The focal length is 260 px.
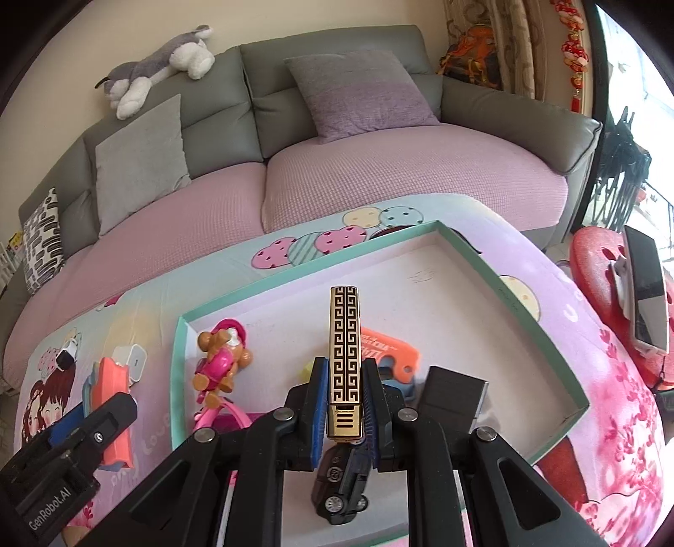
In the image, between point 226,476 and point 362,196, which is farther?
point 362,196

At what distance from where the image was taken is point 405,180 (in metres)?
0.423

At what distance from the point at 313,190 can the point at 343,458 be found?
1.391 feet

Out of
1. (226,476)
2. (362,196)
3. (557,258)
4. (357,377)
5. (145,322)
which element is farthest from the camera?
(557,258)

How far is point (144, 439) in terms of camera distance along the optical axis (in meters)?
0.171

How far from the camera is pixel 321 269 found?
0.247 meters

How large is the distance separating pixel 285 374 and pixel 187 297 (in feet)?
0.613

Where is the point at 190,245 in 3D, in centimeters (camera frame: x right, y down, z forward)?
(-26.9, -9.2, 39.9)

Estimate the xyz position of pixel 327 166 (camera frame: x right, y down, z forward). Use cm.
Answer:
(-3.0, -27.0, 48.7)

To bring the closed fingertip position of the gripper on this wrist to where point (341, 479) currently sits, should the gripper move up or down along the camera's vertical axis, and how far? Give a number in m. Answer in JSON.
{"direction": "down", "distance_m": 0.064}

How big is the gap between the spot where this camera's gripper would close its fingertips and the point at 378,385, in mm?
35

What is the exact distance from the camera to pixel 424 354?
190 millimetres

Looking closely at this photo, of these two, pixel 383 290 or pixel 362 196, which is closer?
pixel 383 290

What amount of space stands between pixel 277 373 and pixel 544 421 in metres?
0.216

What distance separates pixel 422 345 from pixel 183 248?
42.4 centimetres

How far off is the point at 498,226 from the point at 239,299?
0.320 m

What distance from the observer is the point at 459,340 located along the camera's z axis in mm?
192

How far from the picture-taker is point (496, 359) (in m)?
0.173

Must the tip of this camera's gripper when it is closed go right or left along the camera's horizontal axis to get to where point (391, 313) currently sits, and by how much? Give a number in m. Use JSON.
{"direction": "right", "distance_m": 0.042}

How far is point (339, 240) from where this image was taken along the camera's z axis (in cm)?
30.3

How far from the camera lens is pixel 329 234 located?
0.319 m

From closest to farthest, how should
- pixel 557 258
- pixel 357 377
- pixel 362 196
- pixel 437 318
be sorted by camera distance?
pixel 357 377 → pixel 437 318 → pixel 362 196 → pixel 557 258

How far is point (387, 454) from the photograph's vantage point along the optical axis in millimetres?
67

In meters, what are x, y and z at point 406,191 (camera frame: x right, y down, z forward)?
(0.113, -0.185, 0.417)

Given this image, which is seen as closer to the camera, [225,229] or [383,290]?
[383,290]

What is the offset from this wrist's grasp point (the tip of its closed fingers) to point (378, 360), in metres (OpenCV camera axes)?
(0.024, 0.007, 0.043)

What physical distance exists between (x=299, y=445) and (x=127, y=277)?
51.9 cm
